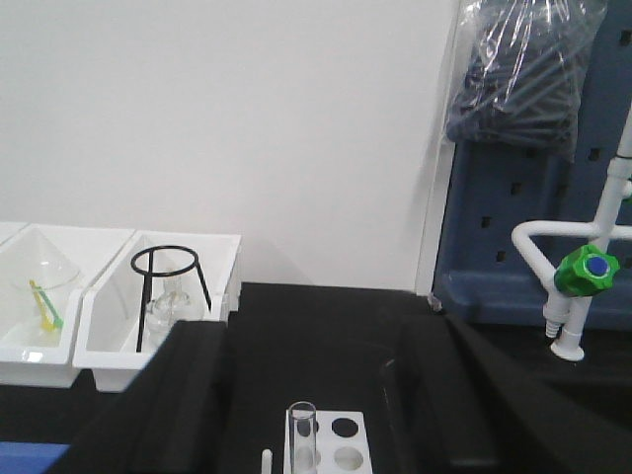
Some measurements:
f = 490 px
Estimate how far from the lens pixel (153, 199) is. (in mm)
Somewhere near 772mm.
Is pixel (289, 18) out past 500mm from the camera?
yes
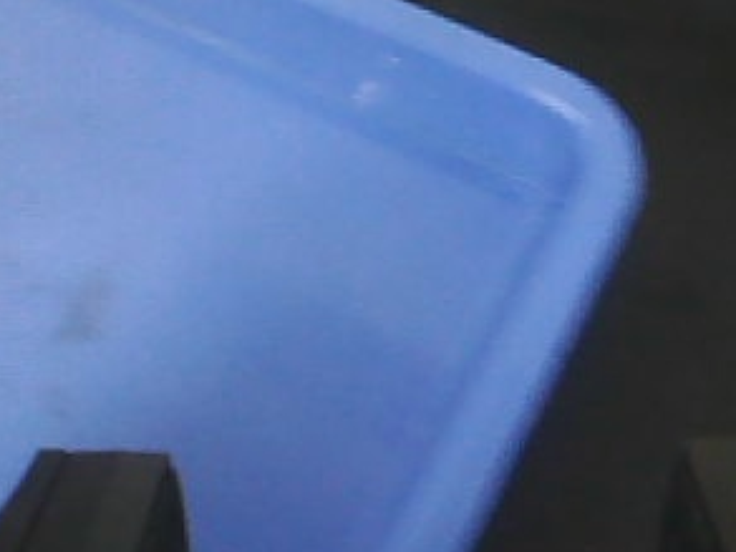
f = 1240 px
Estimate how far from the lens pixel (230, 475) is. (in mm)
Somewhere near 334mm.
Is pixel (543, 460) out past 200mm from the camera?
yes
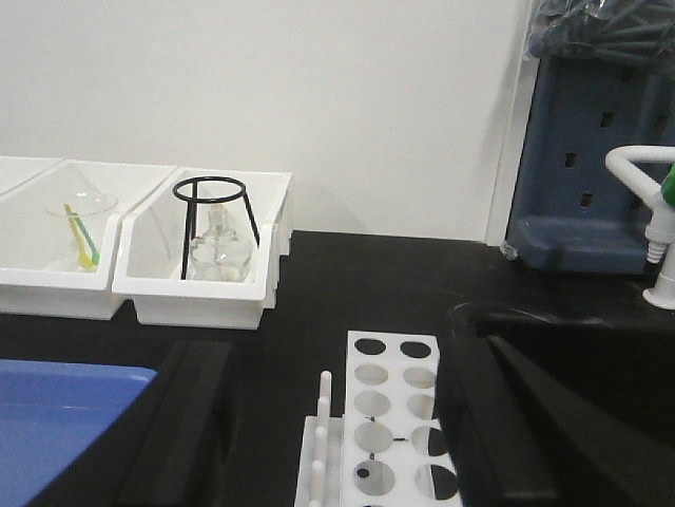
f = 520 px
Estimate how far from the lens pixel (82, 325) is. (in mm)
Somewhere near 557mm.
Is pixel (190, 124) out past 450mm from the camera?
yes
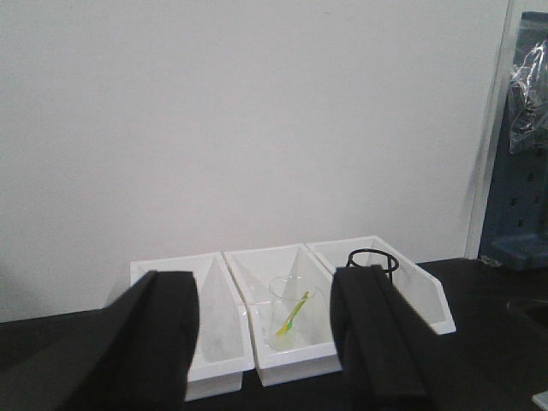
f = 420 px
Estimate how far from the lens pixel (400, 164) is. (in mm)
Somewhere near 877mm.
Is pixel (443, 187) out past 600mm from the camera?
yes
